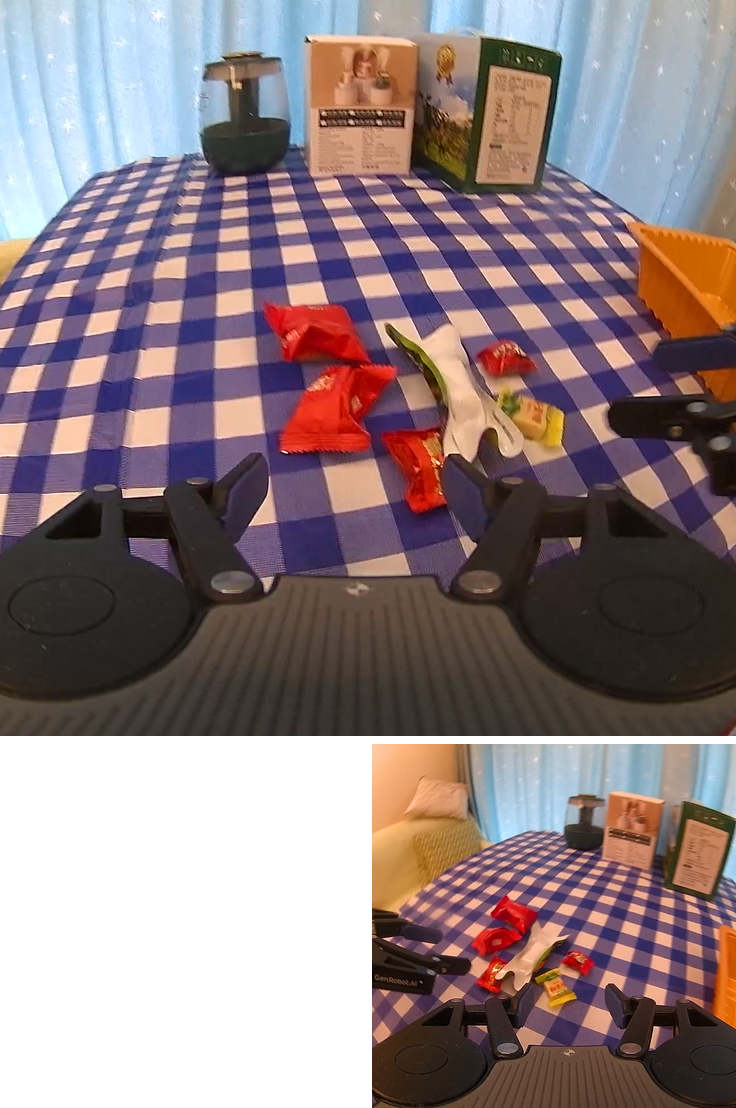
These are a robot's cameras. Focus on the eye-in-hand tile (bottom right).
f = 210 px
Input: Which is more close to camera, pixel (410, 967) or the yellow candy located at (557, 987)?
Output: pixel (410, 967)
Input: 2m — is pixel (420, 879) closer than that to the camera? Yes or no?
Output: yes
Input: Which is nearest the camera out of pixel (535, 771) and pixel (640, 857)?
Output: pixel (640, 857)
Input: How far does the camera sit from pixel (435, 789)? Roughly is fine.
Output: approximately 1.05m
